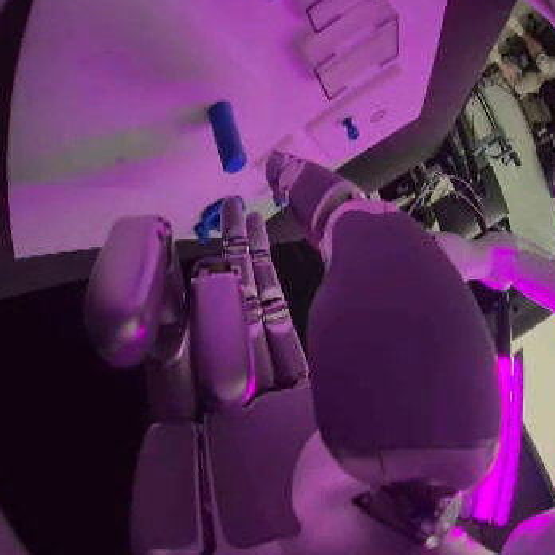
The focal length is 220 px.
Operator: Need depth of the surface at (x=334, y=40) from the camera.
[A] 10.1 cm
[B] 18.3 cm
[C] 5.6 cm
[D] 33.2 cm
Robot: A
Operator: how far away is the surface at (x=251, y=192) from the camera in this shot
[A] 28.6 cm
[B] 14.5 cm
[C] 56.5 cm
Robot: A
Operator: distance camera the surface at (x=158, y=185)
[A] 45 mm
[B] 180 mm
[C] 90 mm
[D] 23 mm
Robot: B
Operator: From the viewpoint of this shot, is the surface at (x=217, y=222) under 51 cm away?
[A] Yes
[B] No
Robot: A
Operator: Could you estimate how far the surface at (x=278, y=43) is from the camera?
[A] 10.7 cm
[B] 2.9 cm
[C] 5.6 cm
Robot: A
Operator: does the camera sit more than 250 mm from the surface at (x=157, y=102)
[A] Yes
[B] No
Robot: B
